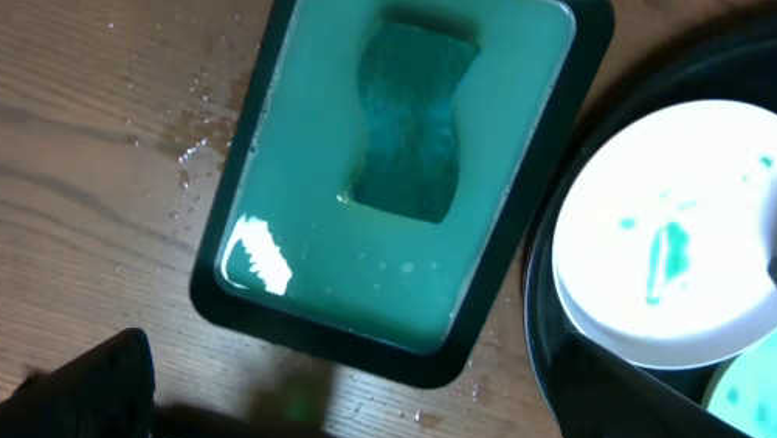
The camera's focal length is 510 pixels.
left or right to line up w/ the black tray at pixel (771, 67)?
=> Right.
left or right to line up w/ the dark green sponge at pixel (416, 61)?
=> Right.
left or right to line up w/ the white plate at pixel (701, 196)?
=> Right.
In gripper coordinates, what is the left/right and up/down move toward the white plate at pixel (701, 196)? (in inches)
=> 9.3 inches to the right and 3.4 inches down.
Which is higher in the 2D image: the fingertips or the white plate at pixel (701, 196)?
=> The white plate at pixel (701, 196).
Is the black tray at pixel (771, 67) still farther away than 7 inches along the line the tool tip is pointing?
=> Yes.
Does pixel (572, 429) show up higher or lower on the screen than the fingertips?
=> Lower.
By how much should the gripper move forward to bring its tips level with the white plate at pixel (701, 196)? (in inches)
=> 9.0 inches.
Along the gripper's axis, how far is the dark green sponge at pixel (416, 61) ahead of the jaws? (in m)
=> 0.230 metres.
